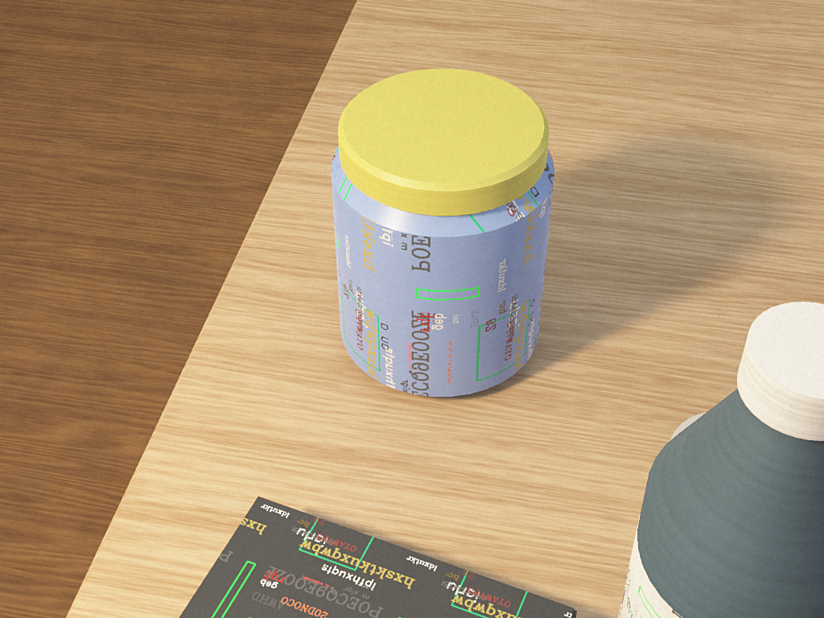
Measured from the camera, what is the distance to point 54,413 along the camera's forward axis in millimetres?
1521

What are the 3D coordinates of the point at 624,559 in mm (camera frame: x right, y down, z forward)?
(78, 92, 436)

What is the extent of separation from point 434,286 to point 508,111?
0.237 ft

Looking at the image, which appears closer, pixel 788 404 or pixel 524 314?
pixel 788 404

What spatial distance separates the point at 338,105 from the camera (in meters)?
0.653

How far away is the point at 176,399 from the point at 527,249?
0.523 feet

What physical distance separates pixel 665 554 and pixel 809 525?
0.036 meters

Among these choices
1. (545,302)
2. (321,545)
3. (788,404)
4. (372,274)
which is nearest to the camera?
(788,404)

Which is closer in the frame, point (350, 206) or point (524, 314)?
point (350, 206)

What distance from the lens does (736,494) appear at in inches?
10.69

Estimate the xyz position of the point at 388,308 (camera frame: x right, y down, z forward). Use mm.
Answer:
(-9, 0, 460)

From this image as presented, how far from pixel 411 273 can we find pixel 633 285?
14.4cm

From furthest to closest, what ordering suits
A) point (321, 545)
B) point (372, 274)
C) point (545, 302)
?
1. point (545, 302)
2. point (372, 274)
3. point (321, 545)

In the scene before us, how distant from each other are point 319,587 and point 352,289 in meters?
0.122

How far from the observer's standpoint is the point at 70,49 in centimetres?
216.8

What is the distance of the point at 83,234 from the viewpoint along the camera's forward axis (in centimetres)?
178.2

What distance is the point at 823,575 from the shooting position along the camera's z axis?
0.894 feet

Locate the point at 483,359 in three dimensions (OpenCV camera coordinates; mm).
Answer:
(28, 20, 476)

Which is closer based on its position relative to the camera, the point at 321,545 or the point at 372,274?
the point at 321,545

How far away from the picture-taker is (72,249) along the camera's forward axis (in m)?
1.757

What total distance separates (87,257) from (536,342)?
134.9 cm

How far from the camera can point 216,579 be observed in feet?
1.331

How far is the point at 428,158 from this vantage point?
42.9 cm
